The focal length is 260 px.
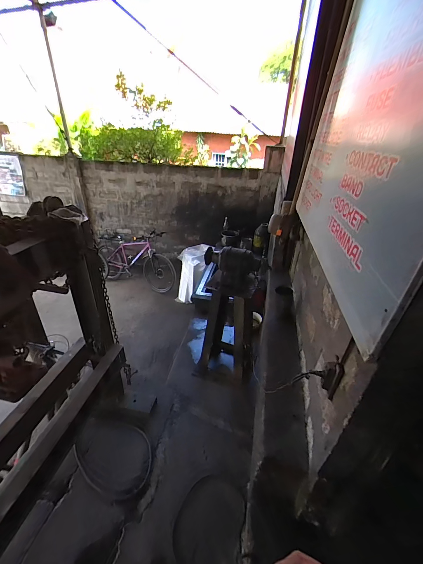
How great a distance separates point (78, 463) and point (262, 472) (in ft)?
3.506

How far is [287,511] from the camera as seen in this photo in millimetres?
1087

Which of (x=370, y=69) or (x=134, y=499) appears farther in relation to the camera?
(x=134, y=499)

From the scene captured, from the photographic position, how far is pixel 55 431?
108.2 centimetres

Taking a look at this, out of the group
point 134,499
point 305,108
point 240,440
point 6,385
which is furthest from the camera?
point 305,108

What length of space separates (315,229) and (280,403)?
88.3cm

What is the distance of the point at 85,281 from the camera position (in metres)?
1.252

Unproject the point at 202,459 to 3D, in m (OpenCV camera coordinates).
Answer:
(-0.054, 1.091, 1.579)

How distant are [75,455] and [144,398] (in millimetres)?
491

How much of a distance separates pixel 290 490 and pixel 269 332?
110.0cm

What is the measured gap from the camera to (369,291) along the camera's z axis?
66.3cm

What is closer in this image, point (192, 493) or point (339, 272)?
point (339, 272)

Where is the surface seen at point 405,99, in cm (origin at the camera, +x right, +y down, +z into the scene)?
(47.1, -44.3, 62.7)

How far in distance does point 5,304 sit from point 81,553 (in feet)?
3.909

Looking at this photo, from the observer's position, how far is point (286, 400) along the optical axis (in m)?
1.265

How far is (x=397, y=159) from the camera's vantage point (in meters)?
0.623

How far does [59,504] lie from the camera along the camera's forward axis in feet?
4.327

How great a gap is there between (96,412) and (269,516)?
1.179 meters

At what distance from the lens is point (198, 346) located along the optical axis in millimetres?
2383

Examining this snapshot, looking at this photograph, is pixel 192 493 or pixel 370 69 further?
pixel 192 493

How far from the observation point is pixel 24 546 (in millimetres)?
1162

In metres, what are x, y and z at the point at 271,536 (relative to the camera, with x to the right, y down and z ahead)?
(0.242, 1.036, 1.046)

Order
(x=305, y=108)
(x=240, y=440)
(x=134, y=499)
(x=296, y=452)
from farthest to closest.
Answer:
(x=305, y=108) > (x=240, y=440) > (x=134, y=499) > (x=296, y=452)
